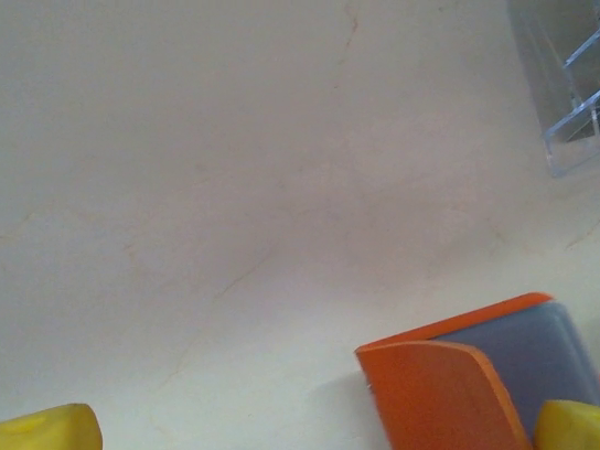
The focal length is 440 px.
Query: Lining up with the holder seen at x=457, y=436 — what's the left/right and up/down move for the gripper? Use a full sentence.
Result: The in-plane displacement between the gripper axis and the holder seen at x=457, y=436 amounts to 0.040 m right and 0.025 m down.
Query: Quick check: fingertips to the holder seen at x=457, y=436, along the approach axis, how far? Use a full sentence.
Result: Along where the gripper points, the separation between its tips and the holder seen at x=457, y=436 is 0.020 m.
